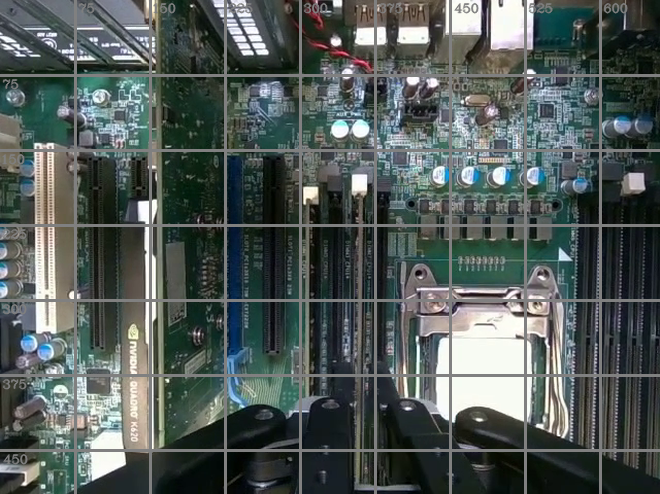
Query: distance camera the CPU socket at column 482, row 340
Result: 18.3cm
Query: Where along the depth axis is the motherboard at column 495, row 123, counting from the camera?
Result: 18.5cm
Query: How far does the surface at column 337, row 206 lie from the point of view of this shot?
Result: 17.9cm
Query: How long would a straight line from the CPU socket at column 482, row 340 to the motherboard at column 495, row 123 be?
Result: 10.0cm
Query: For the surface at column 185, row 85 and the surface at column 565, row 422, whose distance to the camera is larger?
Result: The surface at column 565, row 422
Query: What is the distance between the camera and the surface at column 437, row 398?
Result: 18.4cm
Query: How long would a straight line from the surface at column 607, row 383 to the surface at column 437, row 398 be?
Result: 7.9cm
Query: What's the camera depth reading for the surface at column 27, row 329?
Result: 19.0cm
